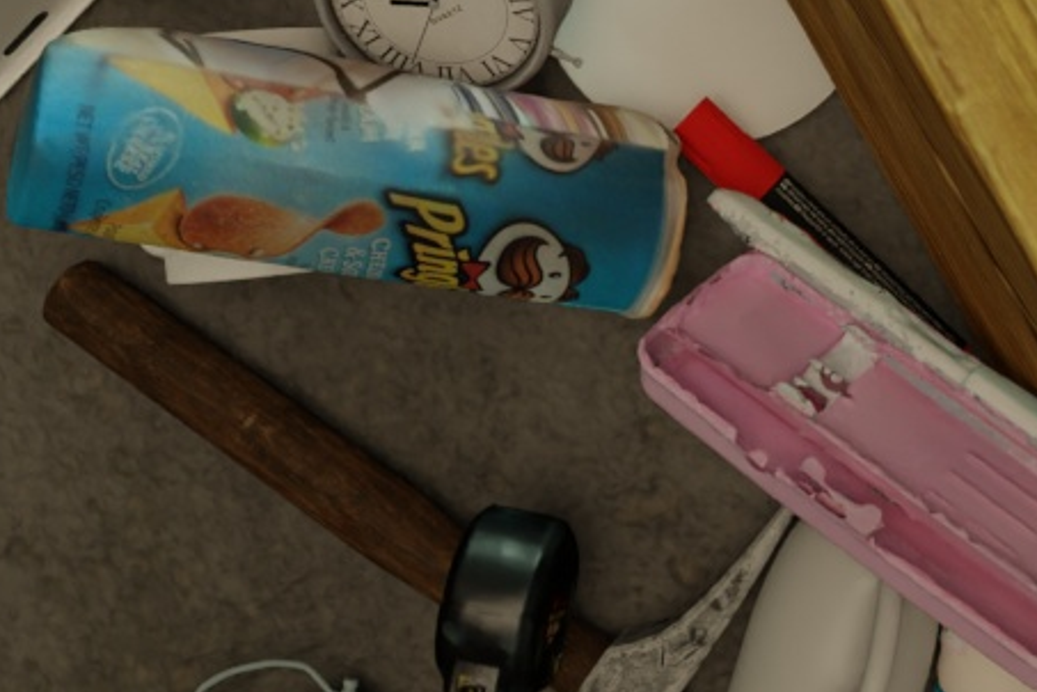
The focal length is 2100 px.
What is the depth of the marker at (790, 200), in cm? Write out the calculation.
Opposite edges: (693, 105), (956, 346)
True size across the line of sight ≈ 13.7 cm
Apparent size = √((956 − 693)² + (346 − 105)²) = 357 px
Depth = focal length × true size ÷ apparent size = 2100 × 13.7 ÷ 357 = 80.6 cm
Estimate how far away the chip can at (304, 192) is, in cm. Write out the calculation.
Opposite edges: (20, 124), (685, 218)
True size across the line of sight ≈ 23.9 cm
Apparent size = √((685 − 20)² + (218 − 124)²) = 672 px
Depth = focal length × true size ÷ apparent size = 2100 × 23.9 ÷ 672 = 74.7 cm
